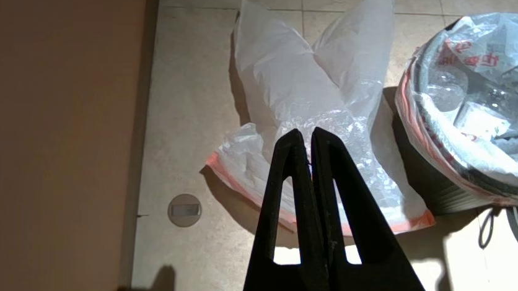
Which object, the trash bag seen at 504,95 or the small round floor plate seen at 184,210, has the smaller real-world dimensions?
The small round floor plate
In relation to the small round floor plate seen at 184,210, is the trash bag seen at 504,95 right or left in the image?
Right
For the small round floor plate seen at 184,210 to reach the trash bag seen at 504,95, which vertical direction in the image does it need to move?
Up
